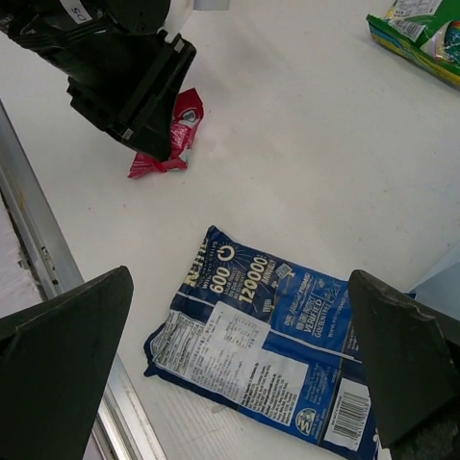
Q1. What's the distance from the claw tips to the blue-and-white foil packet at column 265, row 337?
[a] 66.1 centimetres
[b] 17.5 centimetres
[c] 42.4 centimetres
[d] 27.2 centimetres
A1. b

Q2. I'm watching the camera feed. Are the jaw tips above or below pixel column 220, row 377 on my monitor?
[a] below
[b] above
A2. b

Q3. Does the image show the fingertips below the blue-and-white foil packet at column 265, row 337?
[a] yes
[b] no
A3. b

